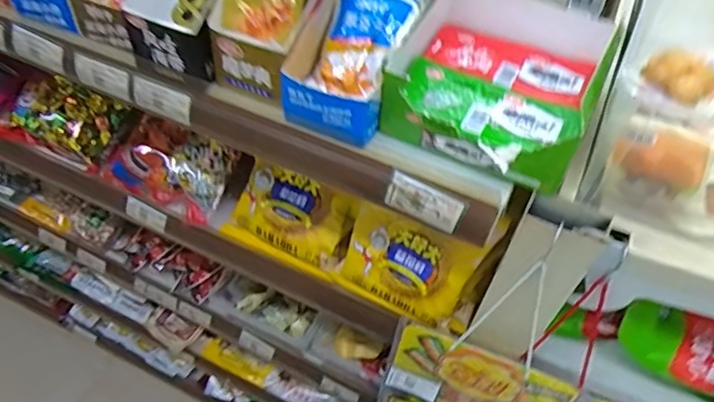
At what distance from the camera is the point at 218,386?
124.2 centimetres

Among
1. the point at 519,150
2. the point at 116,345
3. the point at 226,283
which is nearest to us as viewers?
the point at 519,150

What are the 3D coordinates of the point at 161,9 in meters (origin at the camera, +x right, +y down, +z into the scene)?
(-0.173, -0.169, 0.510)

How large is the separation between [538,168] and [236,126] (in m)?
0.24

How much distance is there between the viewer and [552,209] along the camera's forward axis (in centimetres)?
45.4

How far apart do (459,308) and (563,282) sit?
168 mm

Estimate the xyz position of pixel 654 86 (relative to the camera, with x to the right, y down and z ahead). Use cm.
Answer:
(22.4, -8.6, 44.7)

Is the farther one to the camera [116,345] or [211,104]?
[116,345]

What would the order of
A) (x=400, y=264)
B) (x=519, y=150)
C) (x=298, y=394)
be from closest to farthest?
(x=519, y=150) → (x=400, y=264) → (x=298, y=394)

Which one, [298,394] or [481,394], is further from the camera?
[298,394]

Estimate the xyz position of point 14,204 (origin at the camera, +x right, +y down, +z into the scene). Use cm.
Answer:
(-56.0, 0.6, 92.5)

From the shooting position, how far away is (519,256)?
1.520ft

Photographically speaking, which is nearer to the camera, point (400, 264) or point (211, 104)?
point (211, 104)

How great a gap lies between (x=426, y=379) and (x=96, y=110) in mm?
497

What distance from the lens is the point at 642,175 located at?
41.0 centimetres

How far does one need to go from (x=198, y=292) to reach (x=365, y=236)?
14.18 inches

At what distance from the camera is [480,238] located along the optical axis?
0.56 metres

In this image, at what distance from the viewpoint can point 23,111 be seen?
2.258 ft

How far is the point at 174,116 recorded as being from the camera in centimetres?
50.8

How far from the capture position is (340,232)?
63.9 cm

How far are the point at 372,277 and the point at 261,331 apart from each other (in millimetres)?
294

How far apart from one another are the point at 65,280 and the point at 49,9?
77.7cm

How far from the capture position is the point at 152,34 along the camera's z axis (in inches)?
18.22
